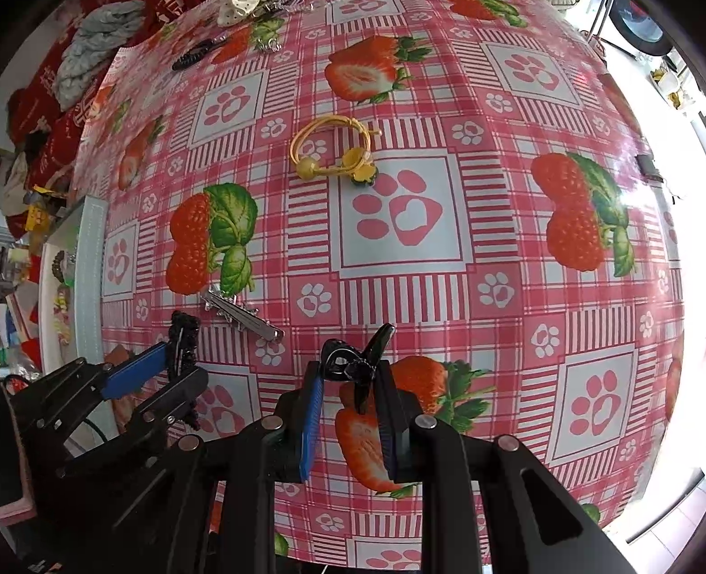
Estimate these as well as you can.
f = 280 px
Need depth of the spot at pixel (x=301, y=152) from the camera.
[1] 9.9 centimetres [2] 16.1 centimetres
2
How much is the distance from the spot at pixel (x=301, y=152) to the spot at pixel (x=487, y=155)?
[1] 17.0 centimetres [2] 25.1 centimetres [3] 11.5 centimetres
3
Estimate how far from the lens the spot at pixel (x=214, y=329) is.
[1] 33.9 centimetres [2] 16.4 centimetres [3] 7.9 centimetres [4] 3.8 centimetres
2
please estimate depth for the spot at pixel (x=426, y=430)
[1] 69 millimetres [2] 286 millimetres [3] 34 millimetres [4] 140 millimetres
1
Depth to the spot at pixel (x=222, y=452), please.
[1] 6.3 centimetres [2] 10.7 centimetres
1
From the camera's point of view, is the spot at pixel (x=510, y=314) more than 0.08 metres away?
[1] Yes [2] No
1
